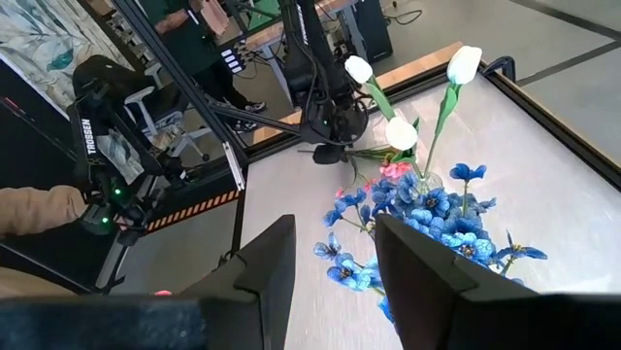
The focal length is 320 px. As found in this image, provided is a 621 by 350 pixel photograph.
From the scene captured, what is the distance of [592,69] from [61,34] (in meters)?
4.021

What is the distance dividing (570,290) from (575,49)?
7.943 feet

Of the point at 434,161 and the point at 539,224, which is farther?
the point at 434,161

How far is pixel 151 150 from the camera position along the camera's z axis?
0.960 metres

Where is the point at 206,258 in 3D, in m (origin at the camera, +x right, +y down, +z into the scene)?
(-0.688, 0.556, 2.078)

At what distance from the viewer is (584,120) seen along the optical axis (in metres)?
1.695

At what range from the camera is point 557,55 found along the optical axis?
214.0 cm

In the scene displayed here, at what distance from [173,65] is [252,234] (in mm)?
471

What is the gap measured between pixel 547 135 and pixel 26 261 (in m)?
2.561

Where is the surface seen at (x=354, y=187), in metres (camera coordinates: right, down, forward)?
(0.108, 0.031, 0.761)

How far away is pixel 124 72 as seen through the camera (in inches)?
109.51

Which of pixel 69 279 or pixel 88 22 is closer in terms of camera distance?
pixel 69 279

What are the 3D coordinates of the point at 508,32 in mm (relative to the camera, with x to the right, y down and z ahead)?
(1641, -1164, 2557)

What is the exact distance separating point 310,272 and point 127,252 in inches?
91.60

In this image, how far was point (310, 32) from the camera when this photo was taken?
0.638m

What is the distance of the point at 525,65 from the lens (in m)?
2.216

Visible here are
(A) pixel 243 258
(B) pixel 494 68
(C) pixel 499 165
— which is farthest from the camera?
(B) pixel 494 68

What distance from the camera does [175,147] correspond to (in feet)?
10.903

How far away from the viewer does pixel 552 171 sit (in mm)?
570

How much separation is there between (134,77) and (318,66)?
2.784 metres

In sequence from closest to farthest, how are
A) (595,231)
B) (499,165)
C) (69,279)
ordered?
(595,231) → (499,165) → (69,279)

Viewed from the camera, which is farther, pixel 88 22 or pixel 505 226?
pixel 88 22

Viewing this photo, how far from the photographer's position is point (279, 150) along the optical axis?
1011 millimetres
